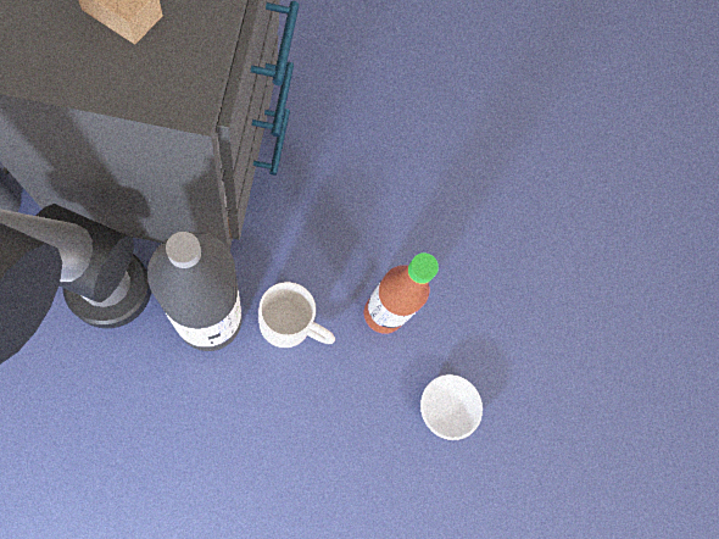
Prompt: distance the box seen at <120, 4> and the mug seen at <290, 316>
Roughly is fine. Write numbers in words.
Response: Eighteen inches

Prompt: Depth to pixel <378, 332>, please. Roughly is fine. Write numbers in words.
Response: Thirty-five inches

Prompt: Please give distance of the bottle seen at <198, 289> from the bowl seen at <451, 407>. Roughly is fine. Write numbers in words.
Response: Seventeen inches

